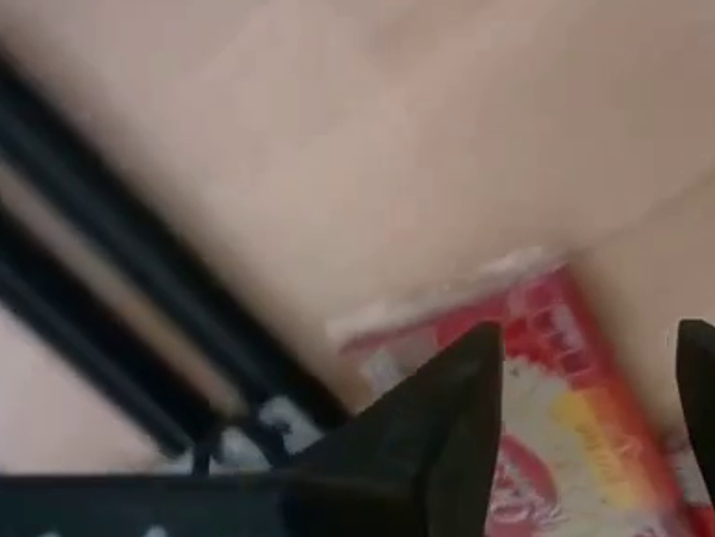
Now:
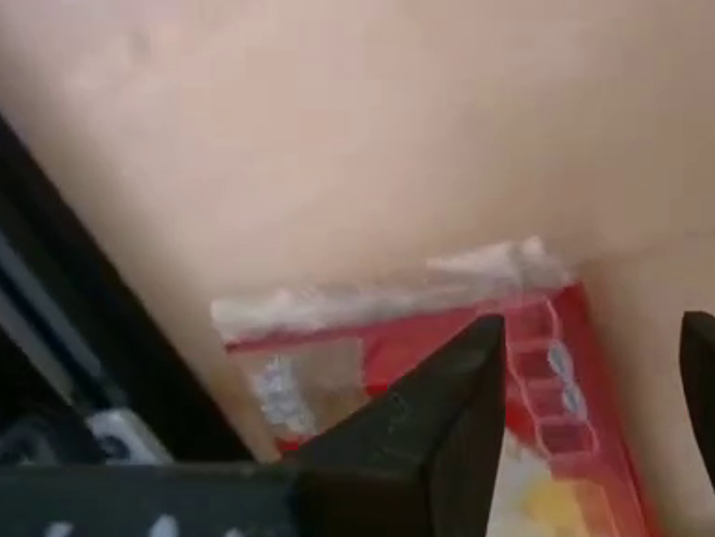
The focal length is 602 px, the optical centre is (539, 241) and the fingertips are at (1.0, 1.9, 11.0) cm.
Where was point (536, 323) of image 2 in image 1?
[545, 294]
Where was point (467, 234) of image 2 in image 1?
[491, 246]
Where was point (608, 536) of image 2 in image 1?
[612, 424]
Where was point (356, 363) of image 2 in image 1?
[434, 342]
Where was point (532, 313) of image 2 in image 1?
[542, 289]
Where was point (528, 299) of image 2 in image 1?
[537, 282]
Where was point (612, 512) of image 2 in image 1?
[613, 407]
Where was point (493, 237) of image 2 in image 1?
[508, 246]
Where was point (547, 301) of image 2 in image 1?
[548, 281]
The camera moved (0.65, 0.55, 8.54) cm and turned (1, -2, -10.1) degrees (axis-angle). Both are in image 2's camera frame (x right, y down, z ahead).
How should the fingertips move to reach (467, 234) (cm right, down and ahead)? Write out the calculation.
In image 1: (491, 246)
Lens distortion: small
Corrected for the turn = (491, 246) rotated by (-1, 2, 10.1) degrees = (511, 250)
Shift in x = 511 - 467 = 44 px
Pixels from centre = 511 - 539 = -28 px
Depth = (focal length × move right - pixels from centre × move ahead) / shift = (602 × 0.65 - (-28) × 8.54) / 44 = (391.3 - (-239.12)) / 44 = 630.42 / 44 = 14.3 cm
Right of the camera = (x - centre x) × depth / focal length = (467 - 539) × 14.3 / 602 = -1.7 cm
Down from the camera = (y - centre y) × depth / focal length = (234 - 241) × 14.3 / 602 = -0.2 cm
Offset = (right, down, depth) - fingertips = (-1.7, -0.2, 14.3) - (1.0, 1.9, 11.0) = (-2.7, -2.1, 3.3) cm
Between the fingers? no
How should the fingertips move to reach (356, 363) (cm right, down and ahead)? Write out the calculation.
In image 1: (434, 342)
Lens distortion: small
Corrected for the turn = (434, 342) rotated by (-1, 2, 10.1) degrees = (438, 334)
Shift in x = 438 - 356 = 82 px
Pixels from centre = 438 - 539 = -101 px
Depth = (focal length × move right - pixels from centre × move ahead) / shift = (602 × 0.65 - (-101) × 8.54) / 82 = (391.3 - (-862.54)) / 82 = 1253.84 / 82 = 15.3 cm
Right of the camera = (x - centre x) × depth / focal length = (356 - 539) × 15.3 / 602 = -4.7 cm
Down from the camera = (y - centre y) × depth / focal length = (363 - 241) × 15.3 / 602 = 3.1 cm
Offset = (right, down, depth) - fingertips = (-4.7, 3.1, 15.3) - (1.0, 1.9, 11.0) = (-5.7, 1.2, 4.3) cm
Between the fingers? no
